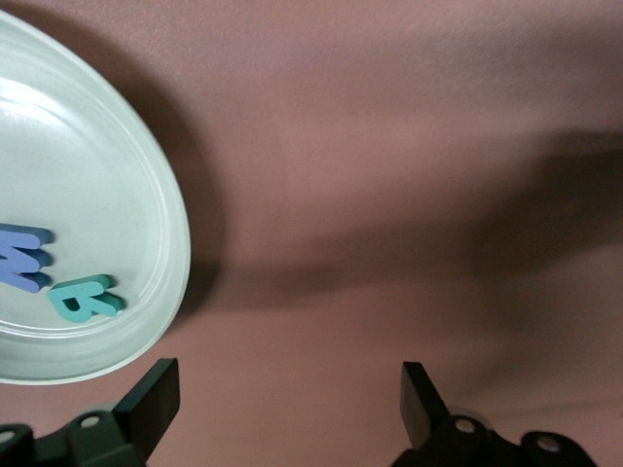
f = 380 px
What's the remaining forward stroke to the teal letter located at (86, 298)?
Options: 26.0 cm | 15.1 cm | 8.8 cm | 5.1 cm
5.1 cm
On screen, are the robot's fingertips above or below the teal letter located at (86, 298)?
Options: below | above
below
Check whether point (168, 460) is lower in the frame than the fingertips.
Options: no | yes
yes
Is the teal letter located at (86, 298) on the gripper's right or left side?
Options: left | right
left
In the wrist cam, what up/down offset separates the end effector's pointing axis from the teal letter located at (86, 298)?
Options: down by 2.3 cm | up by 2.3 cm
up by 2.3 cm
